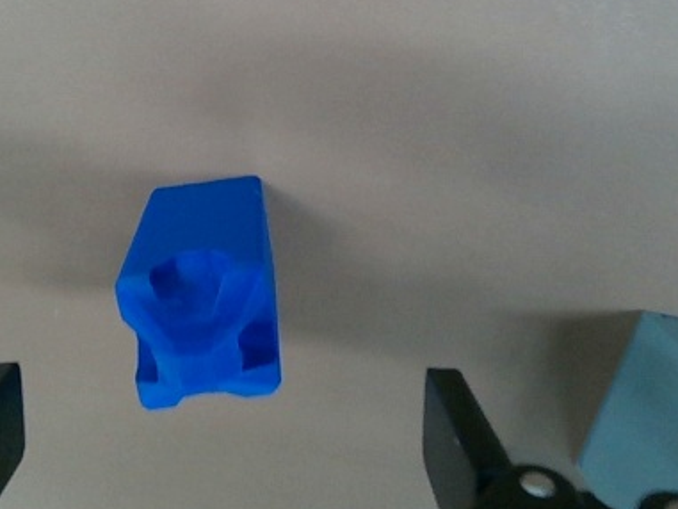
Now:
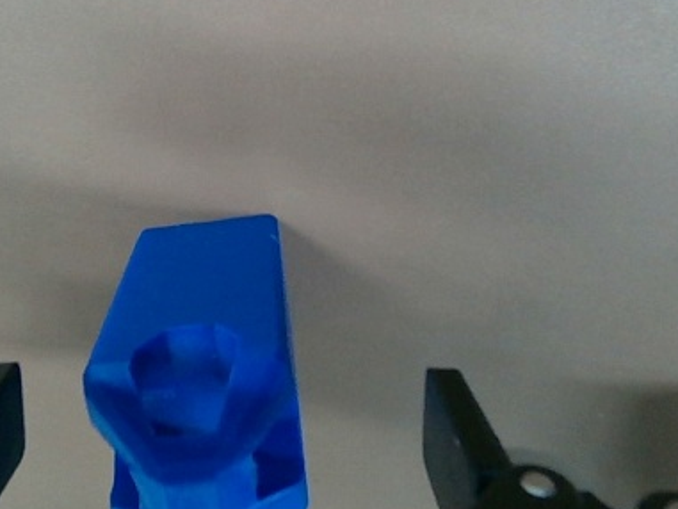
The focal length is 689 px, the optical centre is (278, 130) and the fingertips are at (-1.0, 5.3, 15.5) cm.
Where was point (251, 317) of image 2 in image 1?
[240, 246]
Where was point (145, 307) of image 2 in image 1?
[158, 240]
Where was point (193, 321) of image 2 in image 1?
[196, 248]
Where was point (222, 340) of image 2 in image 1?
[216, 261]
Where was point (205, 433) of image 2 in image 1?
[205, 321]
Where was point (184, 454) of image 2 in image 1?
[190, 335]
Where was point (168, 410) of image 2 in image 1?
[177, 312]
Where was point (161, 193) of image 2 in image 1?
[165, 157]
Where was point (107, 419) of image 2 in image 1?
[133, 312]
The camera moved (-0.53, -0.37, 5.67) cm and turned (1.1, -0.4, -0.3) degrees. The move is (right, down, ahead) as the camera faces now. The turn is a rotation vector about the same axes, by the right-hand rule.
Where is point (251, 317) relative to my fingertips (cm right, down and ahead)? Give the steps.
In image 1: (240, 246)
Lens distortion: small
With the camera's turn undone = (240, 246) rotated by (-1.1, 0.4, 0.3) degrees = (244, 259)
Shift in y = 259 - 317 = -58 px
Pixels from centre = 259 - 130 = 129 px
Depth = (focal length × move down - pixels from centre × move ahead) / shift = (689 × (-0.37) - 129 × 5.67) / (-58) = (-254.93 - 731.43) / (-58) = -986.36 / (-58) = 17.0 cm
Right of the camera = (x - centre x) × depth / focal length = (251 - 278) × 17.0 / 689 = -0.7 cm
Down from the camera = (y - centre y) × depth / focal length = (317 - 130) × 17.0 / 689 = 4.6 cm
Offset = (right, down, depth) - fingertips = (-0.7, 4.6, 17.0) - (-1.0, 5.3, 15.5) = (0.3, -0.7, 1.5) cm
Would the fingertips close on that exact spot? no
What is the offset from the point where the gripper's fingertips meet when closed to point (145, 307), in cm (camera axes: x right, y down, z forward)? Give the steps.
In image 1: (158, 240)
Lens distortion: small
With the camera's turn undone = (158, 240) rotated by (-1.1, 0.4, 0.3) degrees = (162, 253)
Shift in y = 253 - 307 = -54 px
Pixels from centre = 253 - 130 = 123 px
Depth = (focal length × move down - pixels from centre × move ahead) / shift = (689 × (-0.37) - 123 × 5.67) / (-54) = (-254.93 - 697.41) / (-54) = -952.34 / (-54) = 17.6 cm
Right of the camera = (x - centre x) × depth / focal length = (145 - 278) × 17.6 / 689 = -3.4 cm
Down from the camera = (y - centre y) × depth / focal length = (307 - 130) × 17.6 / 689 = 4.5 cm
Offset = (right, down, depth) - fingertips = (-3.4, 4.5, 17.6) - (-1.0, 5.3, 15.5) = (-2.4, -0.8, 2.1) cm
Would the fingertips close on that exact spot? no
